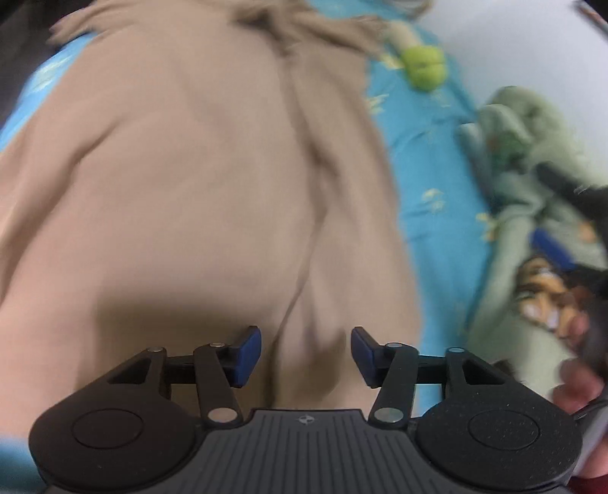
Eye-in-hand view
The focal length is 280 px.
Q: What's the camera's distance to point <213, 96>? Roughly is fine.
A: 20 cm.
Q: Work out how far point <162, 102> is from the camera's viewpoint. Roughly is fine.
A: 17 cm.
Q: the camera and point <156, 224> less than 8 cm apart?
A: No.
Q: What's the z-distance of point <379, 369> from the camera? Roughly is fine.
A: 10 cm.
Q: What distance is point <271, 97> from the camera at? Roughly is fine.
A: 22 cm.
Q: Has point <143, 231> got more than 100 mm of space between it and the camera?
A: Yes.
